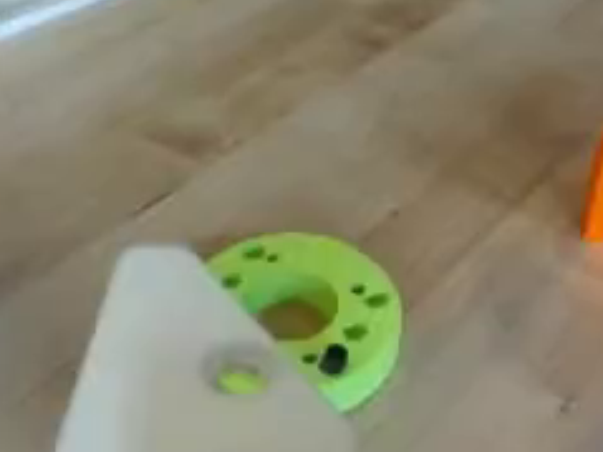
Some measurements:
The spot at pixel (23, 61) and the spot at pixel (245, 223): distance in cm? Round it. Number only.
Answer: 21
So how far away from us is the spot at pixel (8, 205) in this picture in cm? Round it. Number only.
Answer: 46
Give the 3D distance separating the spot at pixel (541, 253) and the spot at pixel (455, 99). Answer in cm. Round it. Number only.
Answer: 13
